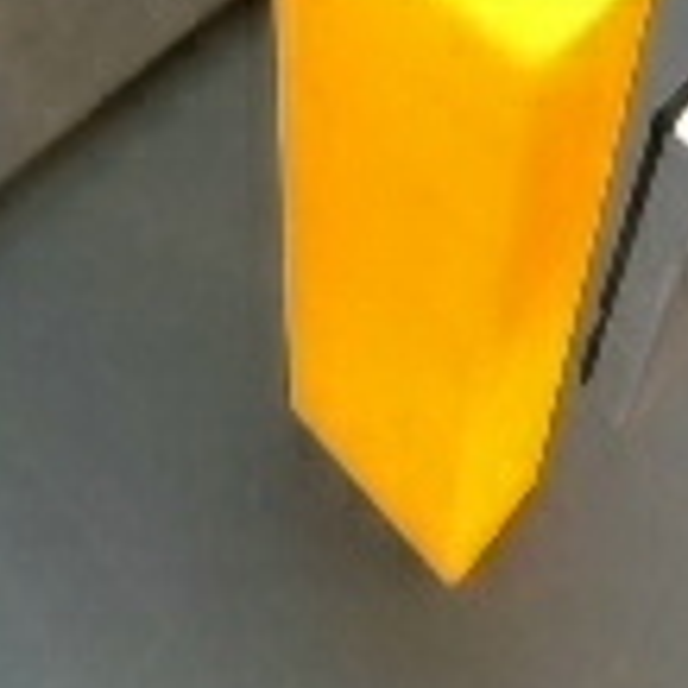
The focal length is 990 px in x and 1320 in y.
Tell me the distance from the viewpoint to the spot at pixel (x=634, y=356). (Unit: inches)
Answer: That's 5 in.
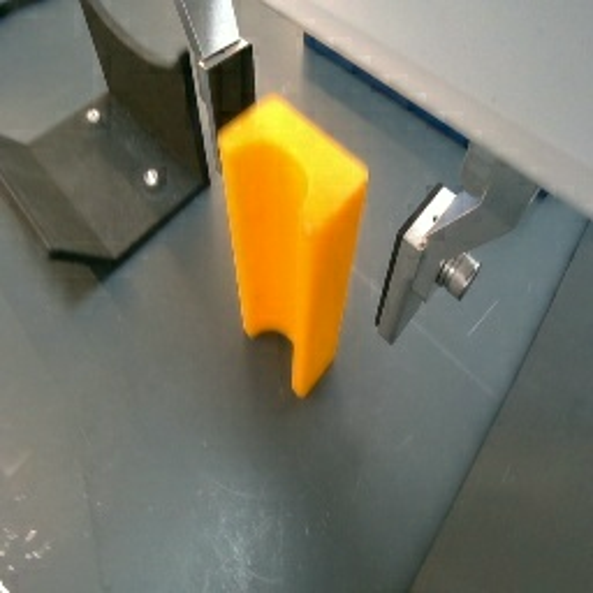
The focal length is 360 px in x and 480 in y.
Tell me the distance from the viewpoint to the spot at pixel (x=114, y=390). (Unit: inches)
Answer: That's 8 in.
